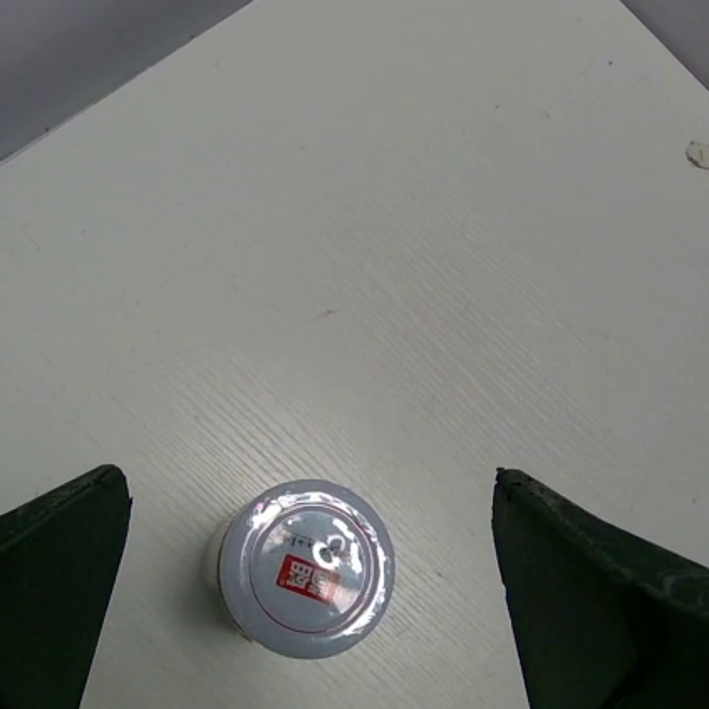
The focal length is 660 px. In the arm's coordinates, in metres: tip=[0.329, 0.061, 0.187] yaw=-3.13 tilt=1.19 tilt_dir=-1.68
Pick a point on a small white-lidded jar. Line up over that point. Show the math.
Small white-lidded jar: pixel (307, 570)
Where the gripper would land: (245, 522)
Offset right in the picture ≈ 0.022 m
Offset up in the picture ≈ -0.015 m
Picture right, in the arm's axes = (cos(yaw), sin(yaw)) = (cos(-3.13), sin(-3.13)) = (-1.000, -0.012)
Picture up, in the arm's axes = (-sin(yaw), cos(yaw)) = (0.012, -1.000)
Move = offset right × picture right + offset up × picture up = 0.022 × (-1.000, -0.012) + (-0.015) × (0.012, -1.000) = (-0.022, 0.015) m
Goal = tip + move = (0.329, 0.061) + (-0.022, 0.015) = (0.307, 0.076) m
Length of the move = √((-0.022)² + 0.015²) = 0.027 m
Lined up before the move (within 0.02 m)? 0.027 ≥ 0.02, so no
